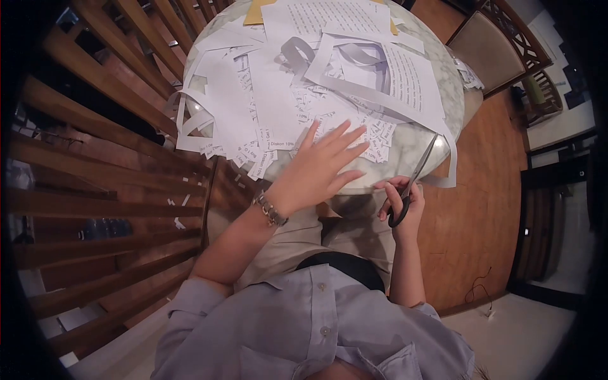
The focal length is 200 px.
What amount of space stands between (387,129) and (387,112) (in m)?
0.031

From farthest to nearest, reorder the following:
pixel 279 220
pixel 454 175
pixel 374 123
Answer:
pixel 454 175, pixel 374 123, pixel 279 220

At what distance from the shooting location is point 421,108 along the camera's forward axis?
289 millimetres

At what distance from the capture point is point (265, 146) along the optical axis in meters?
0.293

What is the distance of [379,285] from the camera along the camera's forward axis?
0.319 m

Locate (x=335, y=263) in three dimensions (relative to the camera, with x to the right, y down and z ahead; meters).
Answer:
(0.054, 0.135, 0.327)

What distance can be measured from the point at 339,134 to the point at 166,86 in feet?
2.149

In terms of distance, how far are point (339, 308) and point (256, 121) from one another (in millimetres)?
301

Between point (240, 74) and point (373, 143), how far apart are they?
0.269m

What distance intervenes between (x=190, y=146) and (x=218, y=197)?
0.737 metres

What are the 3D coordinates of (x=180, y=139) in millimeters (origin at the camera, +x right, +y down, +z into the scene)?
(-249, -96, 322)

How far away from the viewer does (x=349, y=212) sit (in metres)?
0.410

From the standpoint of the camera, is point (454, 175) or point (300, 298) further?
point (454, 175)

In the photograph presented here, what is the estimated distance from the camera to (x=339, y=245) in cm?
40.7

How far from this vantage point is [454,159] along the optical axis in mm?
317

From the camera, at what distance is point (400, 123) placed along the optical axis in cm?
30.2

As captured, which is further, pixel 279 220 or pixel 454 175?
pixel 454 175

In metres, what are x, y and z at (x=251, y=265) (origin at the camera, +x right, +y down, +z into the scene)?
(-0.110, 0.158, 0.367)

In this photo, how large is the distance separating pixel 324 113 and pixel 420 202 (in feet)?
0.663

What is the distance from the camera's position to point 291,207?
8.72 inches

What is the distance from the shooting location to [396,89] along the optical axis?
0.271 m

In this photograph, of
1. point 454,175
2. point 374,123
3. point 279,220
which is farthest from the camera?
point 454,175

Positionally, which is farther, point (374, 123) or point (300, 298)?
point (374, 123)
